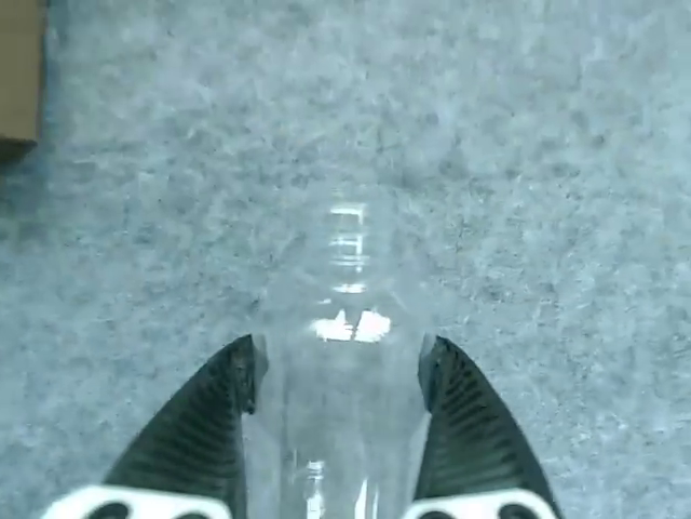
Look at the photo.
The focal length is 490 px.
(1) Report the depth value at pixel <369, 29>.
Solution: It's roughly 153 millimeters from the lens.
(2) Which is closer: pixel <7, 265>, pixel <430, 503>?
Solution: I'd say pixel <430, 503>.
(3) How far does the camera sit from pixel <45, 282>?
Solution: I'd estimate 153 millimeters.
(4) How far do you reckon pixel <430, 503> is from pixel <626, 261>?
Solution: Approximately 130 millimeters.
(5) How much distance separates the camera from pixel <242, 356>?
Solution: Depth: 115 millimeters.
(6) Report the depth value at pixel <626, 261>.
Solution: Close to 170 millimeters.
